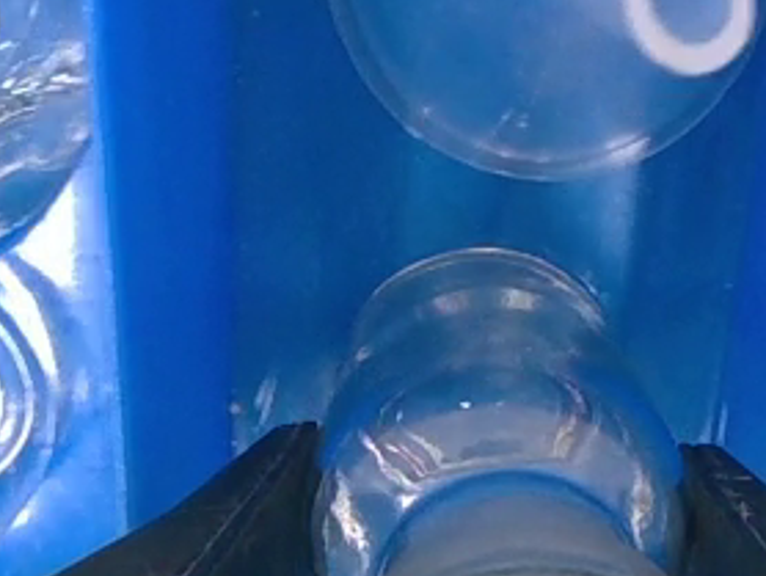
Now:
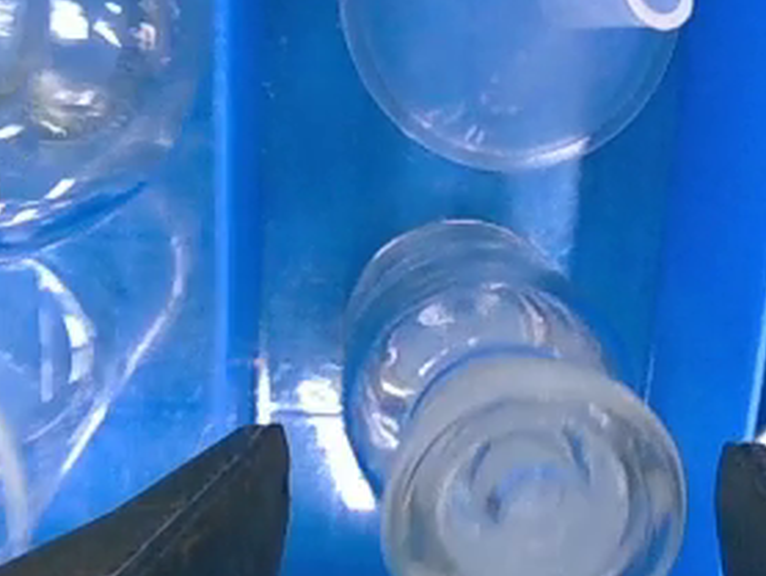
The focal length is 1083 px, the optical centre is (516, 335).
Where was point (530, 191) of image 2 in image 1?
[574, 205]
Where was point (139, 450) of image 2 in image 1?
[100, 503]
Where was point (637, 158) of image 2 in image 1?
[713, 163]
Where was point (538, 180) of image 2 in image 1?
[584, 191]
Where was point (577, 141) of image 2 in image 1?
[633, 143]
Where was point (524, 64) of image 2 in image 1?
[567, 41]
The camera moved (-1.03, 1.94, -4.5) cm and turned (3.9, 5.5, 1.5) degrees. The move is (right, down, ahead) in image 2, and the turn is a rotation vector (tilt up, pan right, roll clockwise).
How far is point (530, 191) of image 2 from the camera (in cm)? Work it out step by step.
In image 1: (574, 205)
Lens distortion: small
Corrected for the turn = (574, 205) rotated by (-3.9, -5.5, -1.5) degrees = (467, 279)
Parallax in y = 279 − 191 = 88 px
Pixels from centre = 279 − 335 = -56 px
Depth = (focal length × move down − pixels from centre × move ahead) / parallax = (1083 × 1.94 − (-56) × (-4.5)) / 88 = (2101.02 − 252) / 88 = 1849.02 / 88 = 21.0 cm
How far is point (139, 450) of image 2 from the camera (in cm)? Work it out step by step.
In image 1: (100, 503)
Lens distortion: small
Corrected for the turn = (100, 503) rotated by (-3.9, -5.5, -1.5) degrees = (-25, 601)
Parallax in x = -25 − 139 = -164 px
Pixels from centre = -25 − 516 = -541 px
Depth = (focal length × move right − pixels from centre × move ahead) / parallax = (1083 × (-1.03) − (-541) × (-4.5)) / (-164) = (-1115.49 − 2434.5) / (-164) = -3549.99 / (-164) = 21.6 cm
